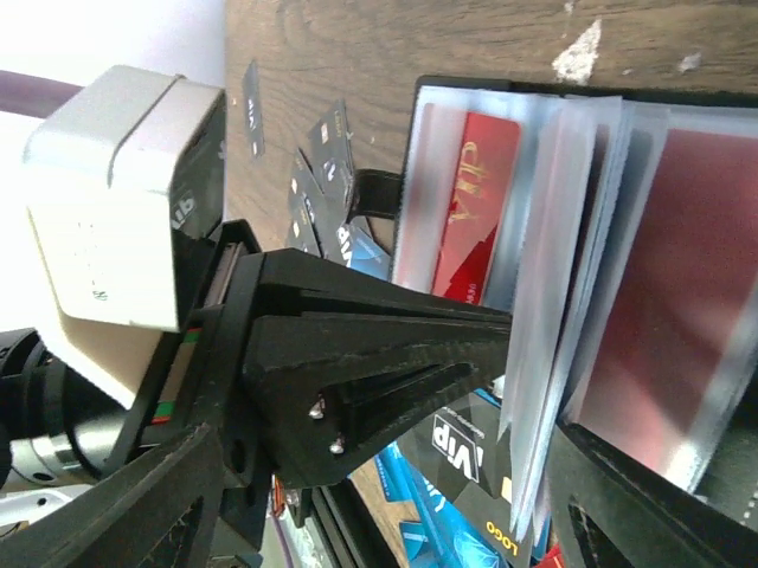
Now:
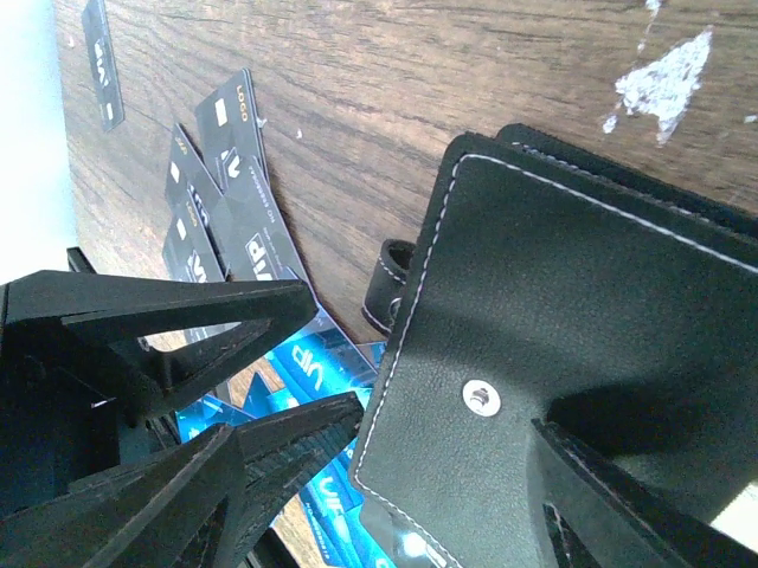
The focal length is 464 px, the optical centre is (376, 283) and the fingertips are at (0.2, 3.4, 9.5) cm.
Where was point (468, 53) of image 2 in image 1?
[470, 61]
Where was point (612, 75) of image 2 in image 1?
[550, 58]
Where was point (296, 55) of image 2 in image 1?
[371, 82]
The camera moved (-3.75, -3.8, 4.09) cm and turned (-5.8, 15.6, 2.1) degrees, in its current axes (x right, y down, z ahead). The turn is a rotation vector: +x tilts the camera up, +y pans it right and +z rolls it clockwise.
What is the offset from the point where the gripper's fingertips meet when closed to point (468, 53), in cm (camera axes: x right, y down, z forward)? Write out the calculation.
In image 1: (470, 61)
Lens distortion: small
With the camera's turn undone = (470, 61) rotated by (5.8, -15.6, -2.1) degrees = (335, 3)
Disparity in x = 335 - 468 = -133 px
Pixels from centre = 335 - 376 = -41 px
Depth = (focal length * move right - pixels from centre * move ahead) / disparity = (464 * (-3.75) - (-41) * 4.09) / (-133) = (-1740 - (-167.69)) / (-133) = -1572.31 / (-133) = 11.8 cm
Right of the camera = (x - centre x) * depth / focal length = (468 - 376) * 11.8 / 464 = 2.3 cm
Down from the camera = (y - centre y) * depth / focal length = (53 - 283) * 11.8 / 464 = -5.8 cm
From the fingertips = (right, down, depth) - fingertips = (2.3, -5.8, 11.8) - (0.2, 3.4, 9.5) = (2.1, -9.2, 2.3) cm
Between the fingers? no
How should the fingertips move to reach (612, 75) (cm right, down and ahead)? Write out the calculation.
In image 1: (550, 58)
Lens distortion: small
With the camera's turn undone = (550, 58) rotated by (5.8, -15.6, -2.1) degrees = (413, 9)
Disparity in x = 413 - 612 = -199 px
Pixels from centre = 413 - 376 = 37 px
Depth = (focal length * move right - pixels from centre * move ahead) / disparity = (464 * (-3.75) - 37 * 4.09) / (-199) = (-1740 - 151.33) / (-199) = -1891.33 / (-199) = 9.5 cm
Right of the camera = (x - centre x) * depth / focal length = (612 - 376) * 9.5 / 464 = 4.8 cm
Down from the camera = (y - centre y) * depth / focal length = (75 - 283) * 9.5 / 464 = -4.3 cm
From the fingertips = (right, down, depth) - fingertips = (4.8, -4.3, 9.5) - (0.2, 3.4, 9.5) = (4.6, -7.7, 0.0) cm
Between the fingers? no
